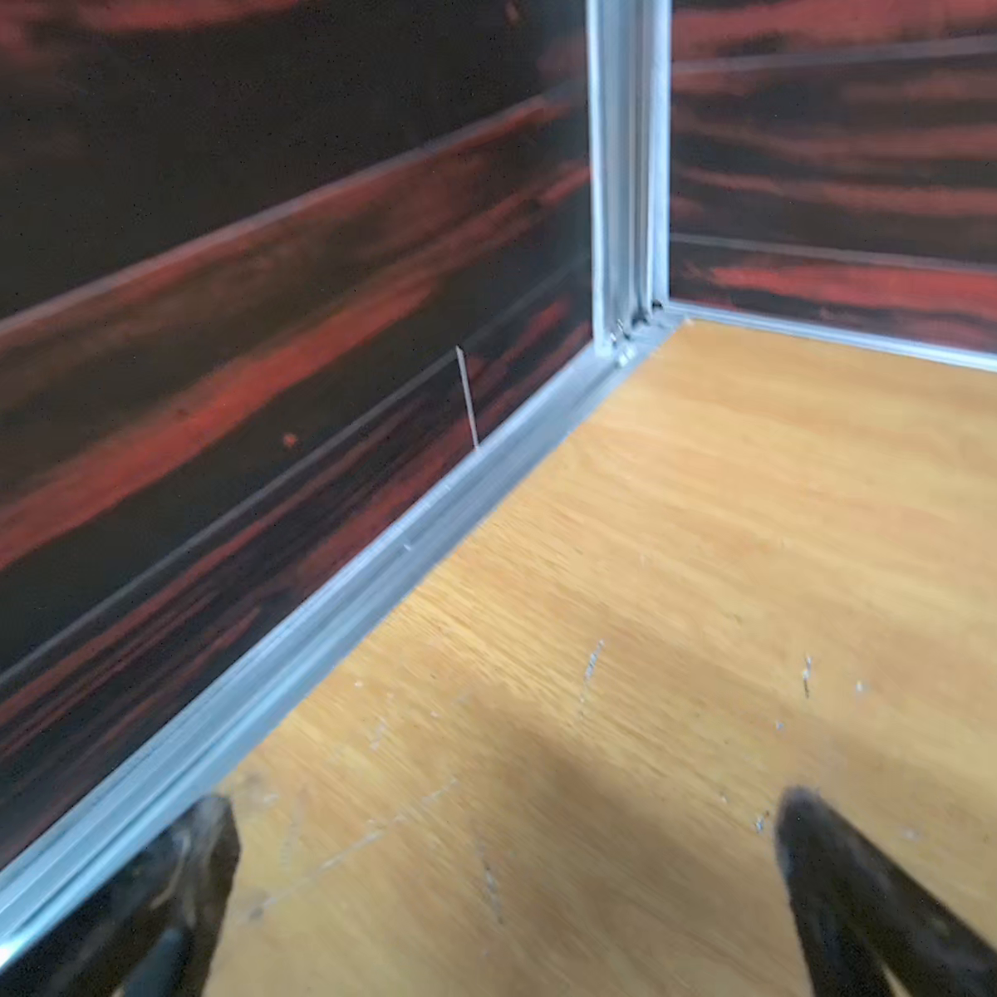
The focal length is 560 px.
Q1. Distance, please: fingertips to the metal rail @ [283, 657]. Tell me briefly.
A1. Approximately 0.237 m.

